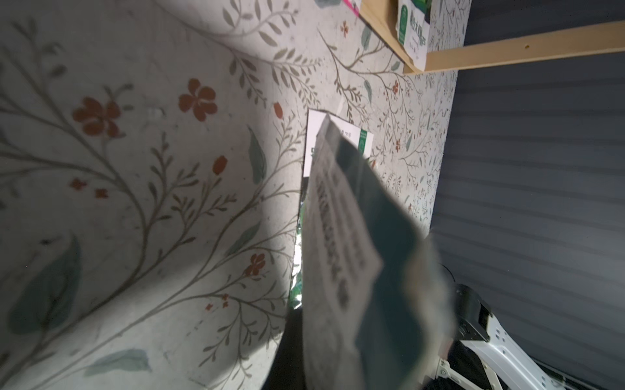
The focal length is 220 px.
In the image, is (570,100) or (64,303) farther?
(570,100)

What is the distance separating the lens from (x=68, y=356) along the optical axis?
0.260 ft

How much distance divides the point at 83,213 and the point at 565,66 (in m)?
0.79

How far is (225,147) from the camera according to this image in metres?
0.11

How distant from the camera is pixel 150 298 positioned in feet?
0.32

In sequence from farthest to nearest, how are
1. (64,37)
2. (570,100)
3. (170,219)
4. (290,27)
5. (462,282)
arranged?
(462,282) → (570,100) → (290,27) → (170,219) → (64,37)

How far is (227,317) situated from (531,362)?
1.866ft

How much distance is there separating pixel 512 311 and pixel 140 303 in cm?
84.7

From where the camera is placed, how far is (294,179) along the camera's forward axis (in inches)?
6.12

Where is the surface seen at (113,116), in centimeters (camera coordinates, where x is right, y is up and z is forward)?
(-6.9, 2.6, 7.6)

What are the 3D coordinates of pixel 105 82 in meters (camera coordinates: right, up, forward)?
(-0.069, 0.035, 0.073)

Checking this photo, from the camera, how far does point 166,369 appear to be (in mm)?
107

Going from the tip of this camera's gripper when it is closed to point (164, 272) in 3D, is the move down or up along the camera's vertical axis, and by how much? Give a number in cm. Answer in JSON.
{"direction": "up", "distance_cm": 1.7}

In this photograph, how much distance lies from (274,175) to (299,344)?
91 millimetres

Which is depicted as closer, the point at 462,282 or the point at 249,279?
the point at 249,279

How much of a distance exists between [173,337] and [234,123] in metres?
0.10

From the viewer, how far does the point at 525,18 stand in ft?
1.65

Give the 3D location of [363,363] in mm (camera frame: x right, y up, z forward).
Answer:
(12, -37, 51)

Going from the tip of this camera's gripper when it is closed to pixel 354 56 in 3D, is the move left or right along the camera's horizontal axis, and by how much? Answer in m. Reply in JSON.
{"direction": "right", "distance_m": 0.035}

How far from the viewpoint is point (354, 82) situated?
194 millimetres

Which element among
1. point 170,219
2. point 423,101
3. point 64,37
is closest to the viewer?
point 64,37

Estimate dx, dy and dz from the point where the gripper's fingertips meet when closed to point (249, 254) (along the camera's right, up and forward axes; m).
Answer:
(-0.039, 0.015, 0.041)

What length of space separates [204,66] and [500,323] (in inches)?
34.74

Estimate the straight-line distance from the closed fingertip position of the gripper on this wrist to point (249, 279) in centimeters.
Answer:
6.0

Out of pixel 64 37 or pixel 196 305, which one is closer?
pixel 64 37

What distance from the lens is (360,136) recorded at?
219mm

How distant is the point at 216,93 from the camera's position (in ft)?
0.34
